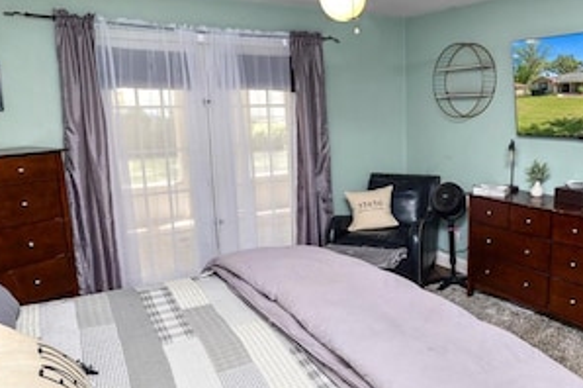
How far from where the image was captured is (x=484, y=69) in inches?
168

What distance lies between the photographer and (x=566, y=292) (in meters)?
3.22

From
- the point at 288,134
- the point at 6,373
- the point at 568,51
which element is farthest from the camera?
the point at 288,134

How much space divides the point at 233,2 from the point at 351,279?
9.47ft

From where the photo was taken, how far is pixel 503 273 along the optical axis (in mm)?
3774

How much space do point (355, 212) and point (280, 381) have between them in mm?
2886

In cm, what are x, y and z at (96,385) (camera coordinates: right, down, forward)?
(-63, 65, 196)

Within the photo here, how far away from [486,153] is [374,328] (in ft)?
9.79

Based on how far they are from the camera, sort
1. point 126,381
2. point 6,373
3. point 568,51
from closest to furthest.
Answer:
1. point 6,373
2. point 126,381
3. point 568,51

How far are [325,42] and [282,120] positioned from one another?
85cm

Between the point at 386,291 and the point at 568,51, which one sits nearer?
the point at 386,291

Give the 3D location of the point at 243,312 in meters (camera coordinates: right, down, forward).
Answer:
(-0.19, 0.54, 2.45)

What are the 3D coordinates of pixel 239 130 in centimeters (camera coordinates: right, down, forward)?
(-37, -52, 449)

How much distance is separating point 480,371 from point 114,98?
3.45m

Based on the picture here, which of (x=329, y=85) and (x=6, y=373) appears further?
(x=329, y=85)

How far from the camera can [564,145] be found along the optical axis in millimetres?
3629

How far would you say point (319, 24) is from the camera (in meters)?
4.73

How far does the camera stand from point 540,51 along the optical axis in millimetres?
3626

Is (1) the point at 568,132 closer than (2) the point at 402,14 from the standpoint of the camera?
Yes

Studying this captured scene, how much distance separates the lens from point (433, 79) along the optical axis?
15.9 feet

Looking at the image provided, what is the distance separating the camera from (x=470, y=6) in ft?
14.1

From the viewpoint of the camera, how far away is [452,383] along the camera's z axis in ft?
4.87

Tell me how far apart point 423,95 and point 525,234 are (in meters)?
2.00
